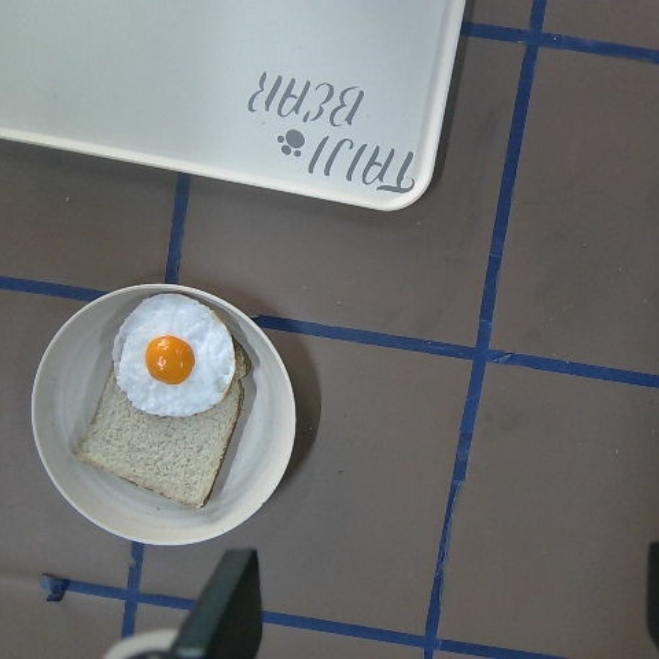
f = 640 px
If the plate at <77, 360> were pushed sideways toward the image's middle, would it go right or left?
Right.

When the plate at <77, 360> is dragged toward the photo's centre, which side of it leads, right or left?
Right.

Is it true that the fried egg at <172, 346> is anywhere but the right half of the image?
Yes.

